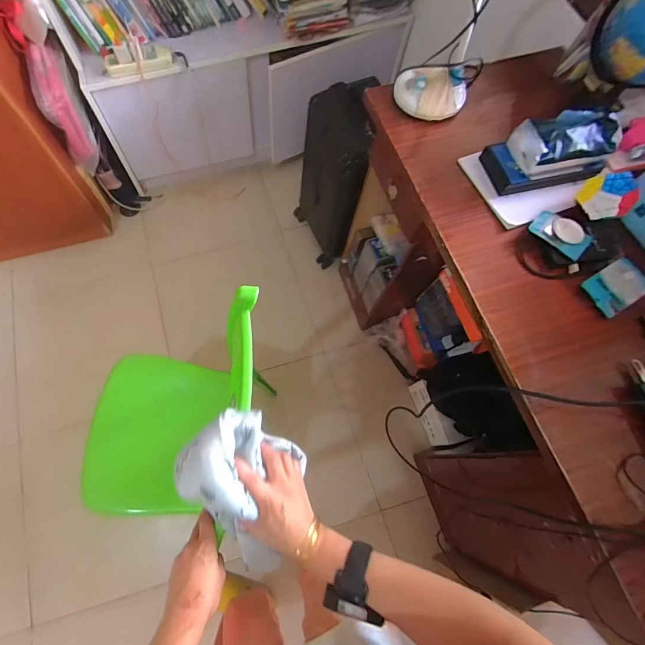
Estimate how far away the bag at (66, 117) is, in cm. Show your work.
Opposite edges: (36, 44), (87, 172)
Real size ≈ 48.8 cm
Size in pixels = √((87 − 36)² + (172 − 44)²) = 138 px
Focal length ≈ 350 px
Distance from the camera = focal length × real size ÷ size in pixels = 350 × 48.8 ÷ 138 = 123.8 cm
